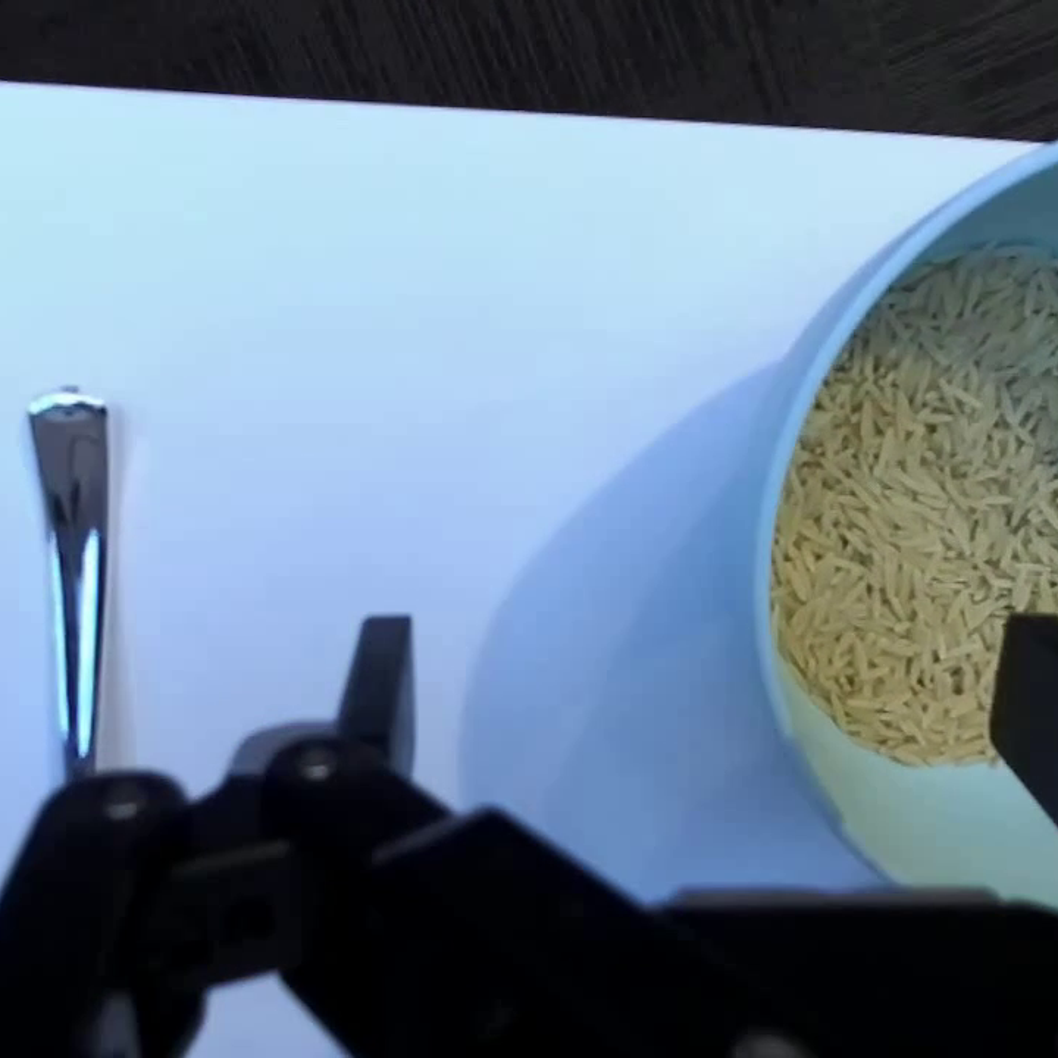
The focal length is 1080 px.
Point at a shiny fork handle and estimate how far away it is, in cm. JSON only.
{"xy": [68, 416], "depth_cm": 23.0}
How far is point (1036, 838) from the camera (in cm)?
23.9
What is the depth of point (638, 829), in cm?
26.8
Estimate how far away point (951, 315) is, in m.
0.251
